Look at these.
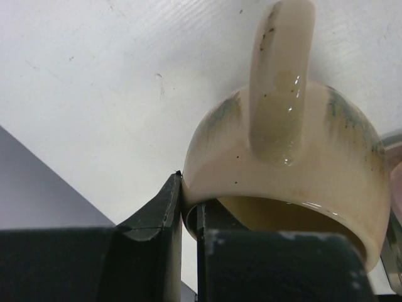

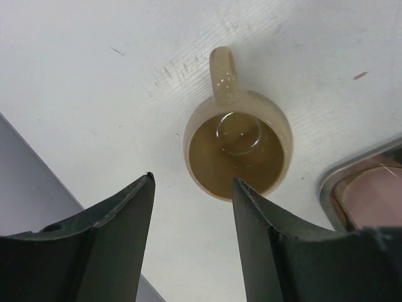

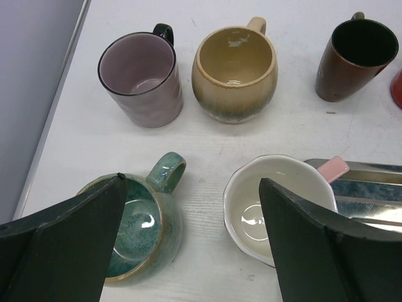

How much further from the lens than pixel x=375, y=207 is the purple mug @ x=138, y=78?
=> 2.9 inches
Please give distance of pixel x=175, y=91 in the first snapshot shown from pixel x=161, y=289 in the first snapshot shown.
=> 6.5 inches
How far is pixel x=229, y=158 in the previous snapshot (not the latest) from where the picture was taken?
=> 11.1 inches
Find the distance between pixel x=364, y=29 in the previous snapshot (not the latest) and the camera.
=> 8.9 inches
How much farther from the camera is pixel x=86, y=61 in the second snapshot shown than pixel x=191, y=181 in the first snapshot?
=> 7.0 inches
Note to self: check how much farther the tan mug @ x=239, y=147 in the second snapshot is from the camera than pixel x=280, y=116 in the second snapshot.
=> 3.2 inches
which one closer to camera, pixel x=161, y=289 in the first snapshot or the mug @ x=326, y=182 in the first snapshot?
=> pixel x=161, y=289 in the first snapshot
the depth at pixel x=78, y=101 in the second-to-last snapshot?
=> 12.1 inches
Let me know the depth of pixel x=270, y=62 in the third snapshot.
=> 10.5 inches
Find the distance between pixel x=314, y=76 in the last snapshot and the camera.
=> 13.7 inches
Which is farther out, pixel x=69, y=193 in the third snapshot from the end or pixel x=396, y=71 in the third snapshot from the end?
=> pixel x=69, y=193 in the third snapshot from the end
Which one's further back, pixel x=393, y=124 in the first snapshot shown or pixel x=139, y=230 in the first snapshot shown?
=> pixel x=393, y=124 in the first snapshot shown
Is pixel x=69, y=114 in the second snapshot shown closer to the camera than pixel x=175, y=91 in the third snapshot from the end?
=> no
